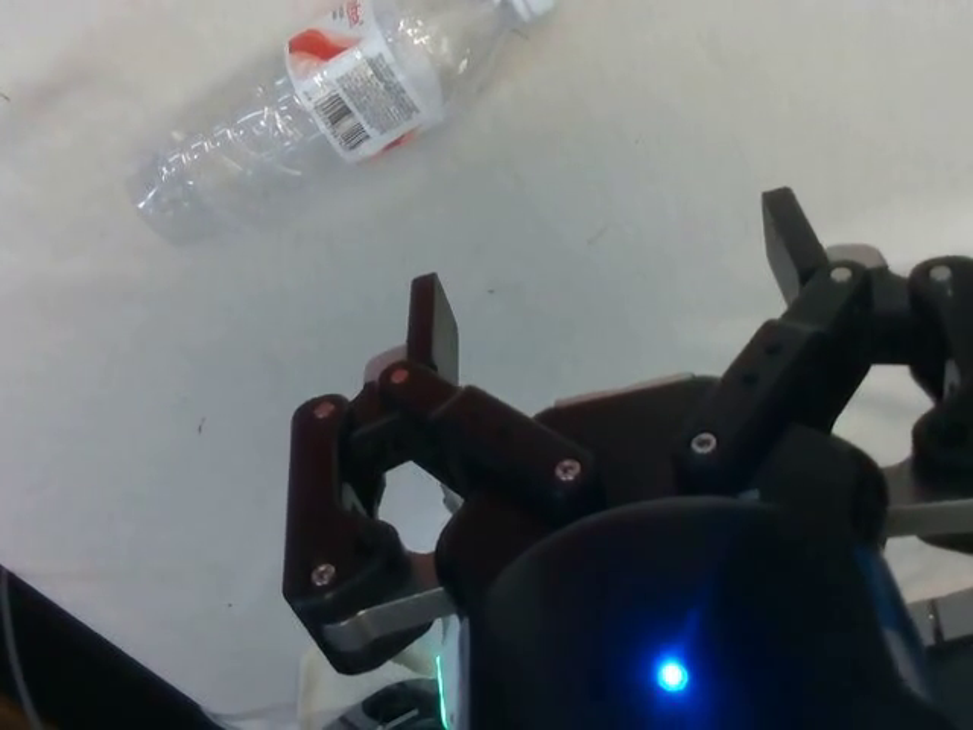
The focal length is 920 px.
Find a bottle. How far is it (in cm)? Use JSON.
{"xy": [380, 69], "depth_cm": 41.4}
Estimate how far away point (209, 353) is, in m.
0.597
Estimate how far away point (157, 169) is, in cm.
45.2
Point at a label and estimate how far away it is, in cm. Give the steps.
Location: (350, 82)
Opposite edges: (308, 111), (394, 59)
Size in pixels = sqrt((394 - 308)^2 + (111 - 59)^2) = 100 px
Real size ≈ 4.6 cm
Depth = focal length * real size / size in pixels = 920 * 4.6 / 100 = 42.3 cm
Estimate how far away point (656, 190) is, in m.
0.533
